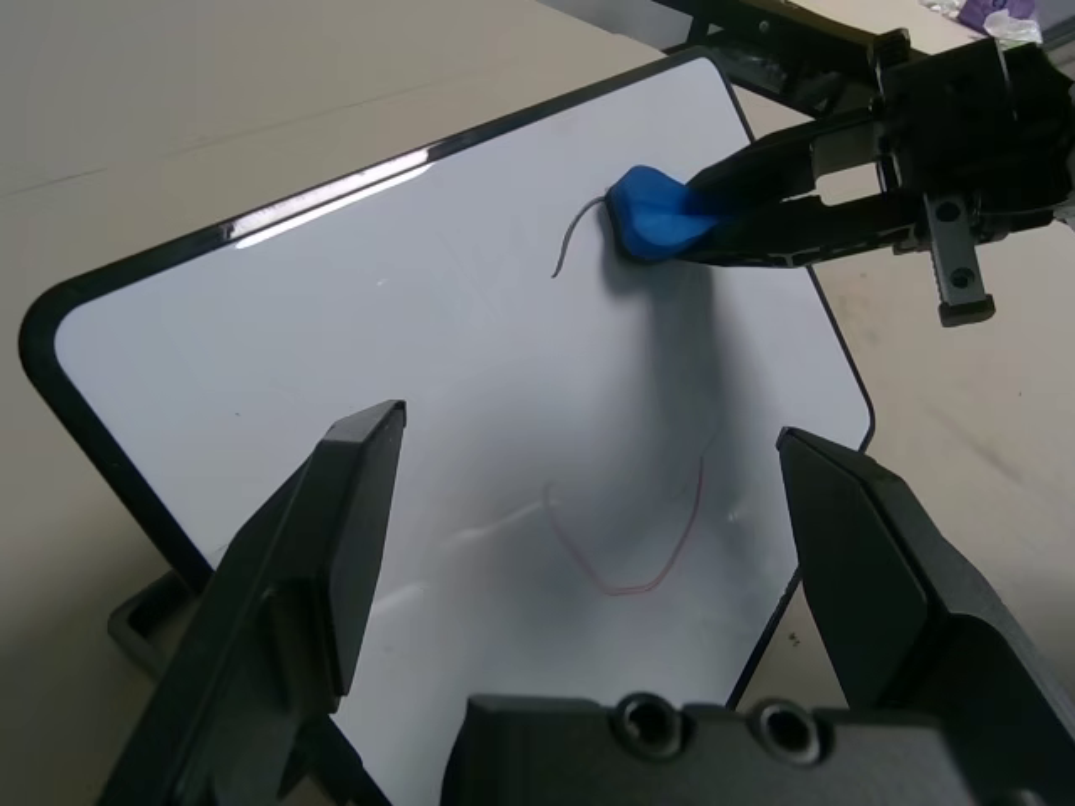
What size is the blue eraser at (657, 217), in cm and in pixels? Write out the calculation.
Physical span ≈ 3.1 cm
Edges: (622, 178), (686, 249)
Span in the image = √((686 − 622)² + (249 − 178)²) = 96 px
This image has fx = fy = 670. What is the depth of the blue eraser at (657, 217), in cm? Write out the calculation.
Distance from the camera = focal length × physical span / span in the image = 670 × 3.1 / 96 = 21.6 cm
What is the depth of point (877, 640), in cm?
8.9
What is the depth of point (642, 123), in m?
0.22
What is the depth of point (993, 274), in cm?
40.8
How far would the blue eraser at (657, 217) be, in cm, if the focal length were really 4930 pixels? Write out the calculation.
Distance from the camera = focal length × physical span / span in the image = 4930 × 3.1 / 96 = 159.2 cm
